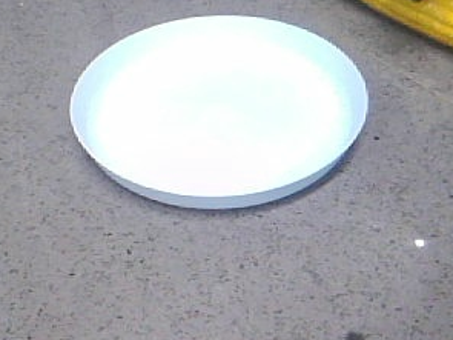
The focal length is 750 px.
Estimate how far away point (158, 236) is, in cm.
41.4
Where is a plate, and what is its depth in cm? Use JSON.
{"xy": [211, 111], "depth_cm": 48.4}
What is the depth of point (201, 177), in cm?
43.8
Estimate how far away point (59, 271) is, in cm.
40.1
